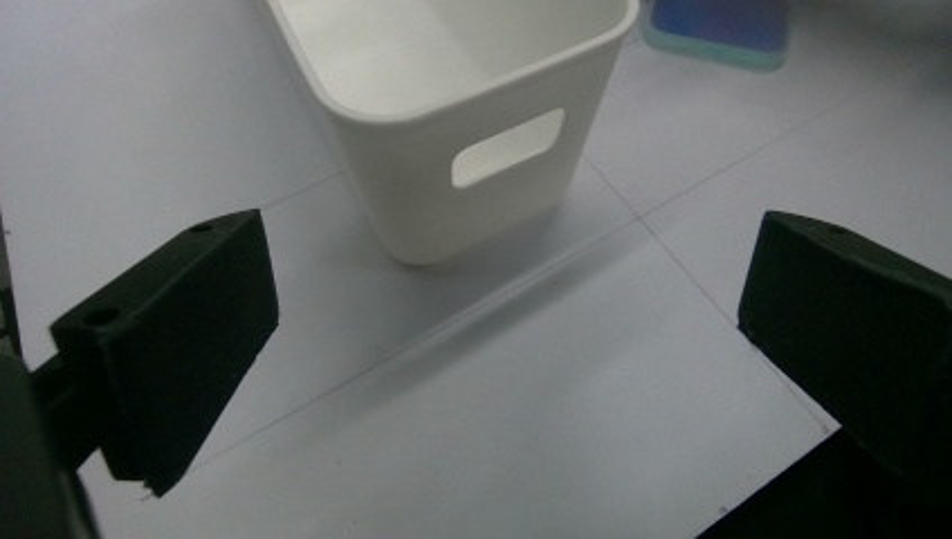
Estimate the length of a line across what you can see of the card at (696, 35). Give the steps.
Real span ≈ 7.8 cm
Edge pixels: (645, 35), (786, 35)
Span in pixels = 786 - 645 = 141 px
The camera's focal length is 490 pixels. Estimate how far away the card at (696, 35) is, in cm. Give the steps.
Distance = focal length * real span / span in pixels = 490 * 7.8 / 141 = 27.1 cm
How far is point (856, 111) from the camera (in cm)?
24.4
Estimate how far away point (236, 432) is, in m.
0.179
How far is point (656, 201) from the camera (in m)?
0.222
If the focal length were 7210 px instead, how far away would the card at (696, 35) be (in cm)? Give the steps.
Distance = focal length * real span / span in pixels = 7210 * 7.8 / 141 = 398.9 cm
